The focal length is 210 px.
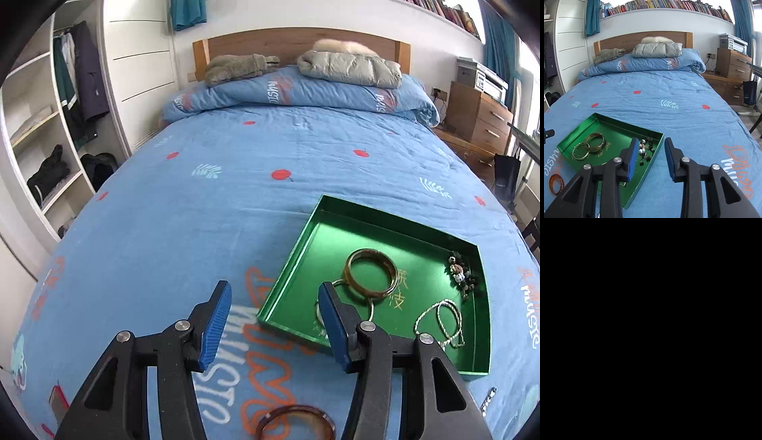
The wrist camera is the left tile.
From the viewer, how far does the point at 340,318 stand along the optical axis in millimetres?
81

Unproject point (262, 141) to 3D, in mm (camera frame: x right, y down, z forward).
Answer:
(-36, -258, 570)

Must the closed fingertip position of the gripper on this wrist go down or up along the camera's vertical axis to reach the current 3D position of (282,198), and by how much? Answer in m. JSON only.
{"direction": "up", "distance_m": 0.092}

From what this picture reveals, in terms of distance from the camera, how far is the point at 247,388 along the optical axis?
0.165 meters

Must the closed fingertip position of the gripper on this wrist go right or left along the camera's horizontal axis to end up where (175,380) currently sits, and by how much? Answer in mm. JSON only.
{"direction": "left", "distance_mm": 30}

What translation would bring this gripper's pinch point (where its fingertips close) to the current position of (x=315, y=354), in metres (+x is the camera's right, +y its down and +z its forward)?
(0.043, 0.094, 0.057)

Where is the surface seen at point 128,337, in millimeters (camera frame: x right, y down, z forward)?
(-60, 43, 61)

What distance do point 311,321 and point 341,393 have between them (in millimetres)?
90

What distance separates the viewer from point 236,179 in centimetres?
42.7

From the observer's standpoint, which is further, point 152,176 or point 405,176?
point 152,176

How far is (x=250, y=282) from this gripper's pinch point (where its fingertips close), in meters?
0.133

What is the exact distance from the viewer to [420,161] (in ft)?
1.626

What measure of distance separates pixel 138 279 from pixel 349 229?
33.6cm

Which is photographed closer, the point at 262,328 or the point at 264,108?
the point at 262,328

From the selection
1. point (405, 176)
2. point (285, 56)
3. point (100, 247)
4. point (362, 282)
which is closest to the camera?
point (362, 282)

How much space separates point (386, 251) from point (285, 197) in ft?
0.645

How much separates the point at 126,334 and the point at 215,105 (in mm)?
1133

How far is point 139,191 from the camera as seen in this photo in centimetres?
44.7

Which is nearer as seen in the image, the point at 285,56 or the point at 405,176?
the point at 405,176

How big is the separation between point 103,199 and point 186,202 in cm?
34.4

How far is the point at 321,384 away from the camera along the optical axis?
16.4cm

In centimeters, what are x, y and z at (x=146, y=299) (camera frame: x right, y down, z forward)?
(-18.0, 9.6, 24.1)

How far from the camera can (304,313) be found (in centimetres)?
22.0

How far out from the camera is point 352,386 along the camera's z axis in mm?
156

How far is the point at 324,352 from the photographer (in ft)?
0.603

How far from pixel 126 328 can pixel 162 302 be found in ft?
0.234

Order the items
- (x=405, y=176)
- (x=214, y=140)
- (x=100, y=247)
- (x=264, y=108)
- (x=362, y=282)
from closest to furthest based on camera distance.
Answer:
(x=362, y=282) < (x=100, y=247) < (x=405, y=176) < (x=214, y=140) < (x=264, y=108)
